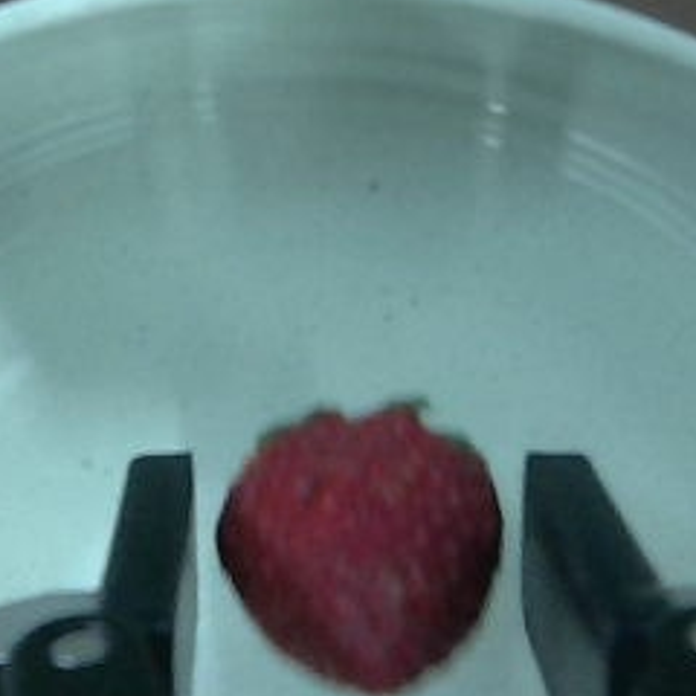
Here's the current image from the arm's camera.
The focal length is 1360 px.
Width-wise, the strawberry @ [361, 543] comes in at 30 mm.
